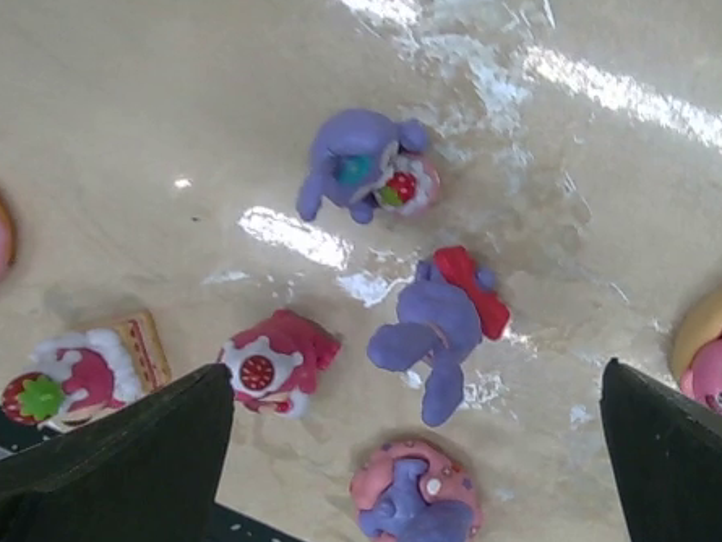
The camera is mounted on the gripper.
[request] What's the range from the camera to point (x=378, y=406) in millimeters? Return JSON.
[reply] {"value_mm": 303}
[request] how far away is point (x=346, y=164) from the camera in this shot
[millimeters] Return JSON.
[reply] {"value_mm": 218}
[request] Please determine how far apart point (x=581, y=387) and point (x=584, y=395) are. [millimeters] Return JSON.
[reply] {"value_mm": 4}
